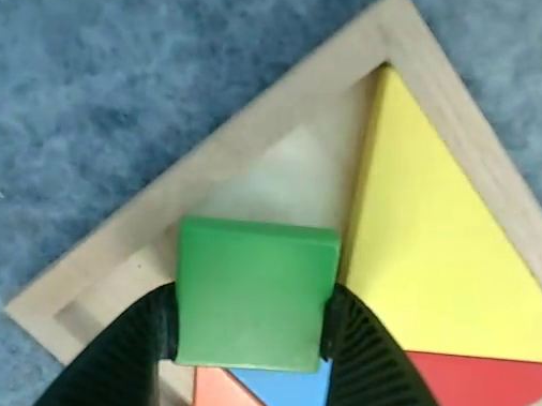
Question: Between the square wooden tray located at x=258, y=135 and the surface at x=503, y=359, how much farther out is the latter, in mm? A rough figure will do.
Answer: 20 mm.

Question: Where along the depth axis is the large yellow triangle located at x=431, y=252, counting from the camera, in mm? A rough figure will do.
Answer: 116 mm.

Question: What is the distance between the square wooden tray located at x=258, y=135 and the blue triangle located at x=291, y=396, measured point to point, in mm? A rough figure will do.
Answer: 72 mm.

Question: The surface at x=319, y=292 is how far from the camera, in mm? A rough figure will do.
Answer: 110 mm.

